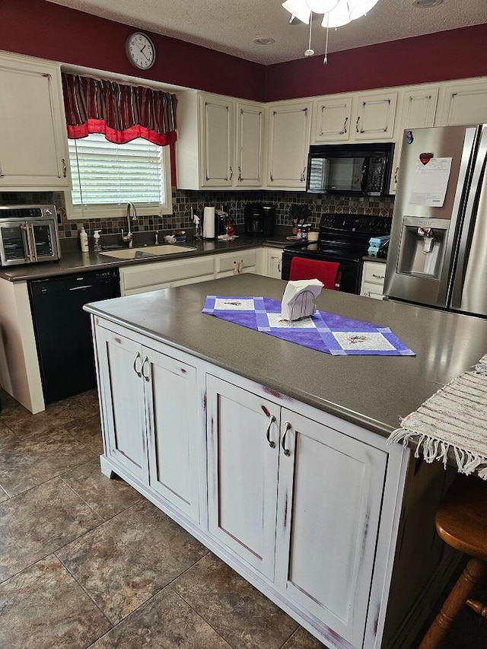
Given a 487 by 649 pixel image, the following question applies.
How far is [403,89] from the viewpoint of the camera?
3453mm

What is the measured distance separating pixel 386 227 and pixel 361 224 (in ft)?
0.82

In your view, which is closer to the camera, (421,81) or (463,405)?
(463,405)

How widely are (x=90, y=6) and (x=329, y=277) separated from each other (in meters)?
2.45

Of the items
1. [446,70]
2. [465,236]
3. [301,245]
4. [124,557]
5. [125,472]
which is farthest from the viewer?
[301,245]

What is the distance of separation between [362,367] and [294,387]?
0.28m

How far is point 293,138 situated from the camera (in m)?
4.19

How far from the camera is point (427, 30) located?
3.29 meters

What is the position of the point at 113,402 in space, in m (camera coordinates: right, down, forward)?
(-0.62, 0.38, 2.10)

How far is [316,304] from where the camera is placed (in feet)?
7.06

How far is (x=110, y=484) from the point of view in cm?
227

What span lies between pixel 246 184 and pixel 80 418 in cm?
274

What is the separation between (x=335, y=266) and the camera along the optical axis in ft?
11.0

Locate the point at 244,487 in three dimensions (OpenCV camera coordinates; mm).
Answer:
(4, 579, 1554)

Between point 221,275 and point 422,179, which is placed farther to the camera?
point 221,275

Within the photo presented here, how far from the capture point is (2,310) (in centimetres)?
286

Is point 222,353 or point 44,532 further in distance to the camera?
point 44,532

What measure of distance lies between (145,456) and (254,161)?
10.9 feet

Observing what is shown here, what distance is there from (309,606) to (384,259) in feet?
8.65

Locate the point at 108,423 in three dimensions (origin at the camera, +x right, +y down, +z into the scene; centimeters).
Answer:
(-67, 49, 218)

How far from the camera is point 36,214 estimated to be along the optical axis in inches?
113

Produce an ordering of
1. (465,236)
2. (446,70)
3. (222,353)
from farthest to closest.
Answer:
(446,70), (465,236), (222,353)

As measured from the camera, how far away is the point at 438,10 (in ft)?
9.50
